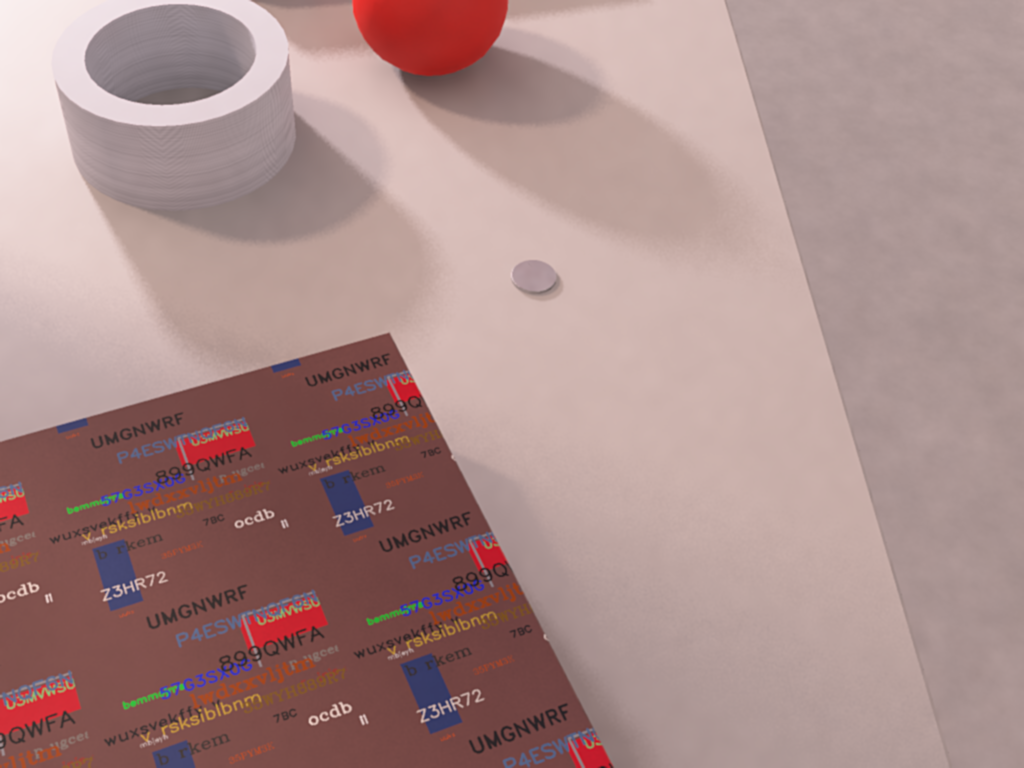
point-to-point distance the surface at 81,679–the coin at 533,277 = 0.274 m
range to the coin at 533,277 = 0.617 m
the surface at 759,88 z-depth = 2.081 m
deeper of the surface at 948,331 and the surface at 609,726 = The surface at 948,331
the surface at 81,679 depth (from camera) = 0.422 m
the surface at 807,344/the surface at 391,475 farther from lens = The surface at 807,344
